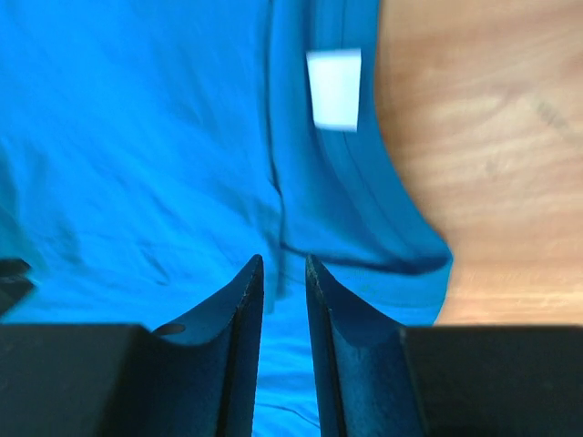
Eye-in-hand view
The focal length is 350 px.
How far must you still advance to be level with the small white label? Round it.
4cm more.
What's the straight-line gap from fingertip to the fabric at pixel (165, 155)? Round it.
I estimate 8cm.
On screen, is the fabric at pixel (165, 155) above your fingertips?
Yes.
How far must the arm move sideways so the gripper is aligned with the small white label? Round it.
2cm to the right, more or less.
